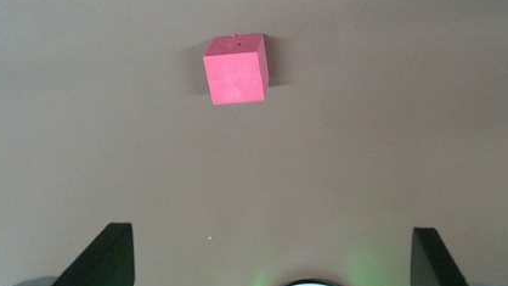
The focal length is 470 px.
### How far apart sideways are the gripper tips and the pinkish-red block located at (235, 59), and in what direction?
left: 6.3 centimetres

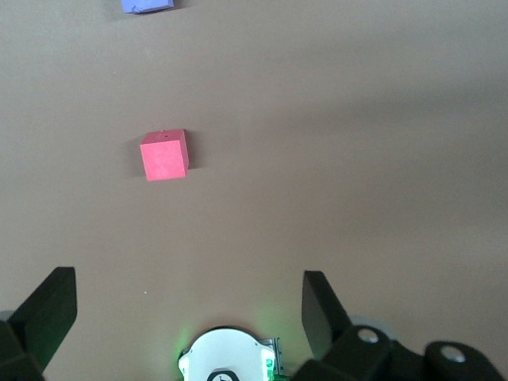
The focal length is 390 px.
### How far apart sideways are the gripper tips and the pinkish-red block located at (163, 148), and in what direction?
left: 6.4 centimetres

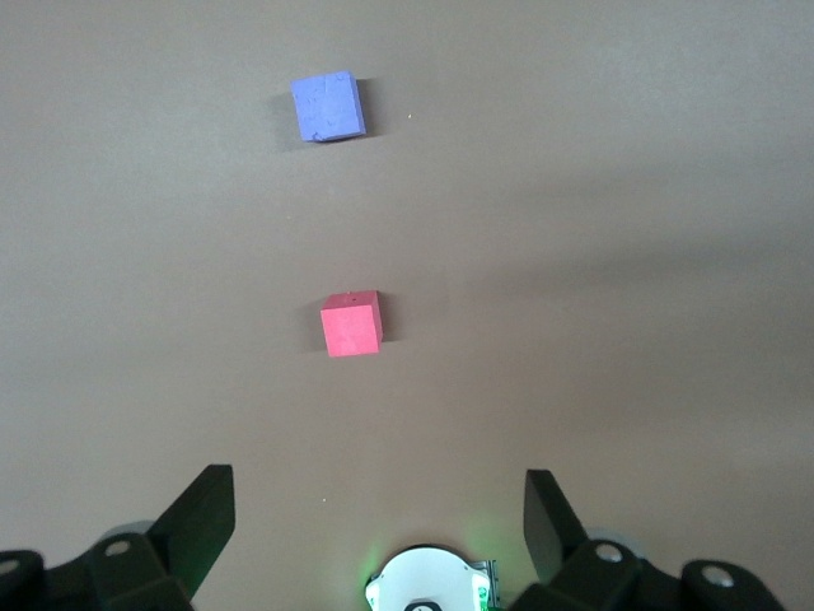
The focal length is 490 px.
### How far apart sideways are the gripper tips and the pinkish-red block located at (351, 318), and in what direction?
left: 5.8 centimetres

